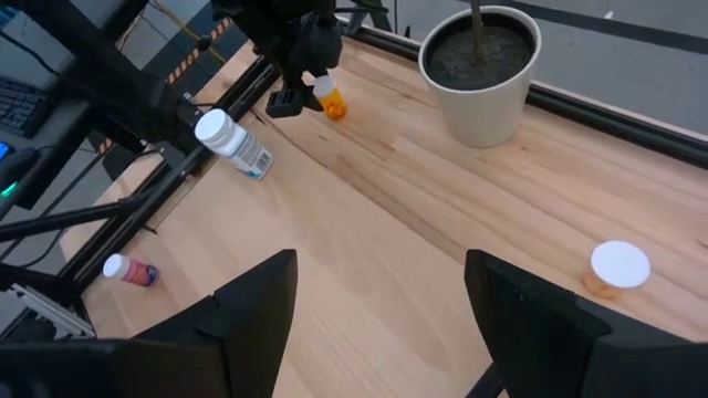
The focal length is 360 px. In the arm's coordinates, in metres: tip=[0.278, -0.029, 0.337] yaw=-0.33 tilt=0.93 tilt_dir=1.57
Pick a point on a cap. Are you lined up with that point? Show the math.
Cap: pixel (617, 259)
Where the gripper would land if lowered vertically: (470, 343)
Gap right in the image ~ 0.134 m
Gap up in the image ~ 0.077 m
Image right, in the arm's axes = (cos(yaw), sin(yaw)) = (cos(-0.33), sin(-0.33)) = (0.946, -0.324)
Image up, in the arm's axes = (-sin(yaw), cos(yaw)) = (0.324, 0.946)
Move = gap right * image right + gap up * image up = 0.134 * (0.946, -0.324) + 0.077 * (0.324, 0.946) = (0.152, 0.029) m
Target = tip + move = (0.278, -0.029) + (0.152, 0.029) = (0.430, 0.000) m
Distance to move = sqrt(0.152**2 + 0.029**2) = 0.155 m
Lined up (within 0.02 m)? 0.155 >= 0.02, so no
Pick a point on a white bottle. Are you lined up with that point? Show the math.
White bottle: pixel (225, 137)
Where the gripper would land if lowered vertically: (470, 343)
Gap right in the image ~ -0.204 m
Gap up in the image ~ 0.202 m
Image right, in the arm's axes = (cos(yaw), sin(yaw)) = (cos(-0.33), sin(-0.33)) = (0.946, -0.324)
Image up, in the arm's axes = (-sin(yaw), cos(yaw)) = (0.324, 0.946)
Move = gap right * image right + gap up * image up = -0.204 * (0.946, -0.324) + 0.202 * (0.324, 0.946) = (-0.128, 0.257) m
Target = tip + move = (0.278, -0.029) + (-0.128, 0.257) = (0.150, 0.228) m
Distance to move = sqrt((-0.128)**2 + 0.257**2) = 0.287 m
Lined up (within 0.02 m)? 0.287 >= 0.02, so no
